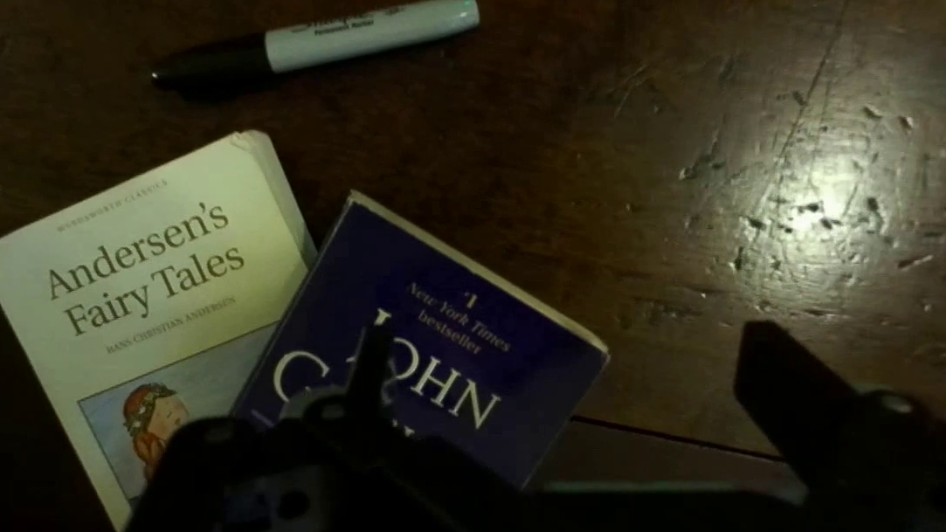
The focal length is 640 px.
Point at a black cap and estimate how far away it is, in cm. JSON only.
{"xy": [226, 65], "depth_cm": 26.5}
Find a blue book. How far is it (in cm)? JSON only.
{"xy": [499, 361], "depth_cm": 22.5}
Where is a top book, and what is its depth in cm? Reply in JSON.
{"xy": [145, 282], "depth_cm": 26.4}
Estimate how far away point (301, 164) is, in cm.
28.1
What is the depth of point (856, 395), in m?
0.123
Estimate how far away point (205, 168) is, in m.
0.255
